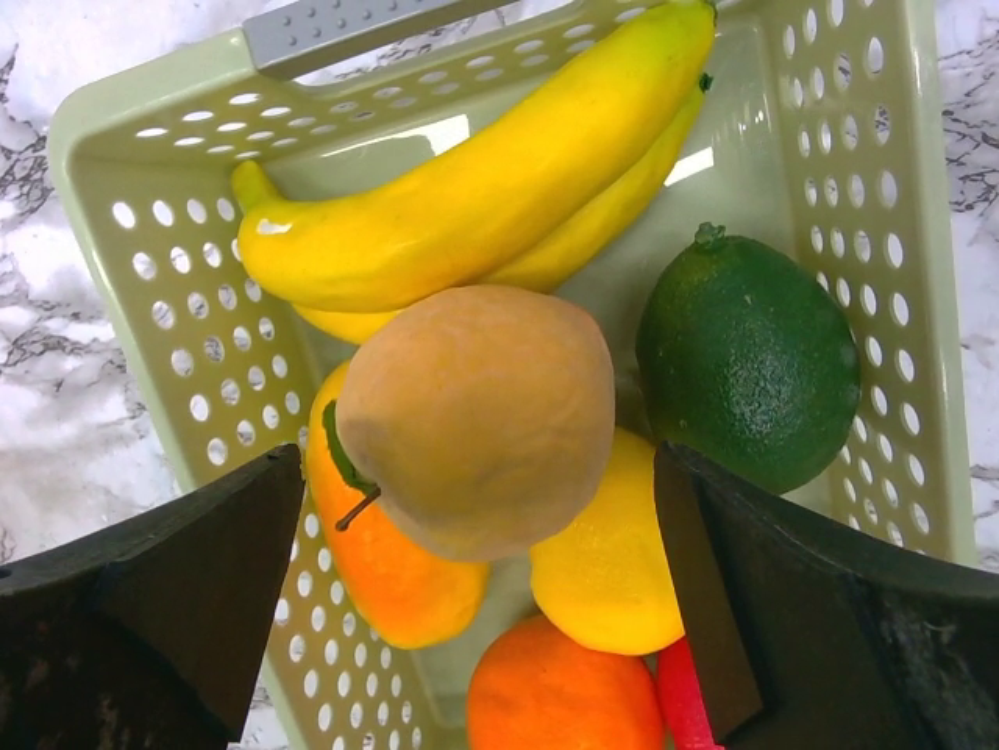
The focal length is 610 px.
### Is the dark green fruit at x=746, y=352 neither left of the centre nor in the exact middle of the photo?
yes

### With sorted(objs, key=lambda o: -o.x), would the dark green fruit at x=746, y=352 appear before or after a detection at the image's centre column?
before

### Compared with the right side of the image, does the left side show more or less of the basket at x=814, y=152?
less

